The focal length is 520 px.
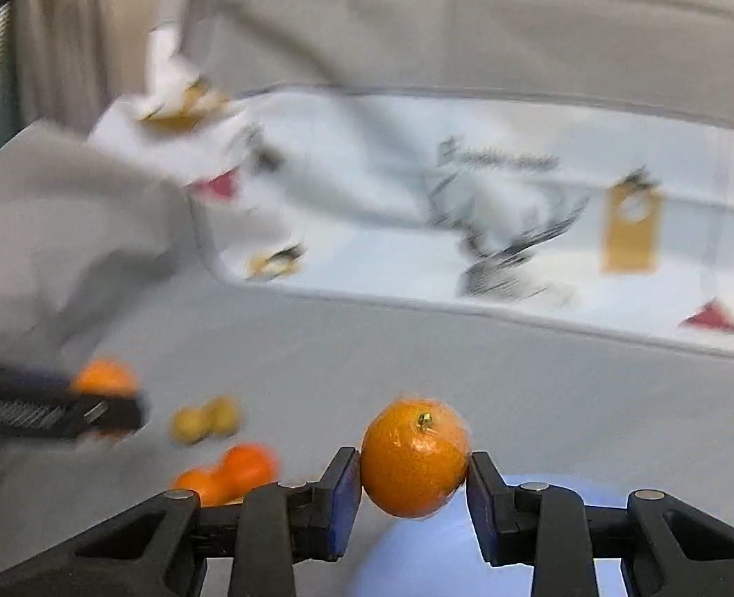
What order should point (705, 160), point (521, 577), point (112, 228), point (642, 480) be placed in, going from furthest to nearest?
point (705, 160) → point (112, 228) → point (642, 480) → point (521, 577)

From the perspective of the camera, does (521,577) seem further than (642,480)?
No

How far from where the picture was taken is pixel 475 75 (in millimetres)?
531

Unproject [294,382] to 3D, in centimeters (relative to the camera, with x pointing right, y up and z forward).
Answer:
(-6.1, -7.0, 42.8)

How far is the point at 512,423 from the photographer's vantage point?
0.374 metres

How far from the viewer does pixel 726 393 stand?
1.215ft

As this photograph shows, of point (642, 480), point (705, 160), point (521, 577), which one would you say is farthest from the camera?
point (705, 160)

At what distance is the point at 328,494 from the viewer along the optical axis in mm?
104

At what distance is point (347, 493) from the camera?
11.4 centimetres

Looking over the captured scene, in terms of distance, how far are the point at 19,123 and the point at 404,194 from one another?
0.676 meters

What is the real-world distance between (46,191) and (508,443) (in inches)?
17.10

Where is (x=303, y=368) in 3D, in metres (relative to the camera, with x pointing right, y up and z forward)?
(-0.055, -0.059, 0.444)

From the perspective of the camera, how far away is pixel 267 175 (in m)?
0.622

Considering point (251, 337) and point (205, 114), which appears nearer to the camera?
point (251, 337)

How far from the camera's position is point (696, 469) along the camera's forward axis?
31.2 centimetres

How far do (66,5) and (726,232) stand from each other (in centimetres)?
110.5

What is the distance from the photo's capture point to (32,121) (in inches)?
28.32

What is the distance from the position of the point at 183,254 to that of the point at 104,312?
0.357 ft

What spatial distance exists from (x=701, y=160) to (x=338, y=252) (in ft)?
1.410

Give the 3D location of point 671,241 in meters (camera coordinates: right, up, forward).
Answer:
(0.340, 0.071, 0.512)

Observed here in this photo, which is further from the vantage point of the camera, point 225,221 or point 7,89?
point 7,89

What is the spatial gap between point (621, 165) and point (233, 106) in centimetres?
44.2

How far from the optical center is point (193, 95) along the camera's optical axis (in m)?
0.498
